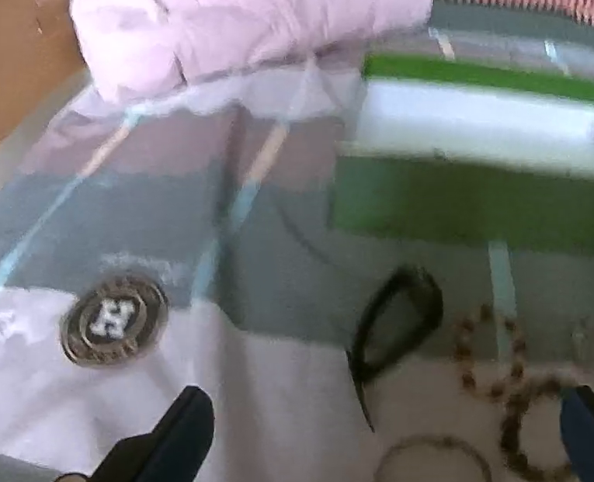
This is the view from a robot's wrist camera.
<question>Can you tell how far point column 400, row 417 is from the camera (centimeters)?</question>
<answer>24.3 cm</answer>
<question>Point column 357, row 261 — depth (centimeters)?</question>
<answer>33.6 cm</answer>
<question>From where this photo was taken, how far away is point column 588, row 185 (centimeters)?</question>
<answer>28.2 cm</answer>
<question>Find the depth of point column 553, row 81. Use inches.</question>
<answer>16.9 in</answer>
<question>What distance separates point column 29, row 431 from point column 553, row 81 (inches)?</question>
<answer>21.6 in</answer>
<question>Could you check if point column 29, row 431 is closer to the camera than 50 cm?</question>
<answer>yes</answer>
